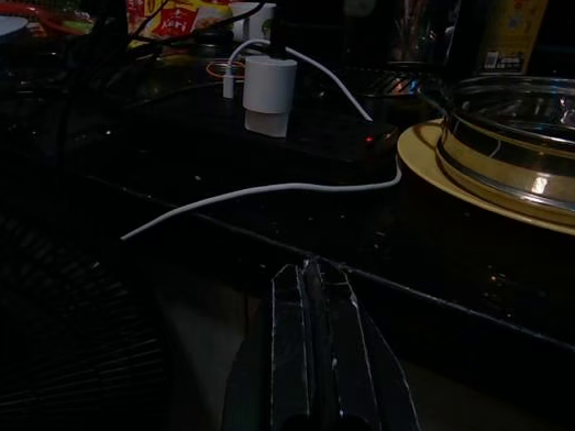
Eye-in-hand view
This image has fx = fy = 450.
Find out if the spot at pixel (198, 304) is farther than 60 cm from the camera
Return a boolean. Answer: false
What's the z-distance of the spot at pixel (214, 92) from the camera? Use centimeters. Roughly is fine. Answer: Its depth is about 41 cm.
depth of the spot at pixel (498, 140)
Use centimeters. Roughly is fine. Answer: 26 cm from the camera.
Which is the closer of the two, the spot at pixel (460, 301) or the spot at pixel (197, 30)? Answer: Pretty sure it's the spot at pixel (460, 301).
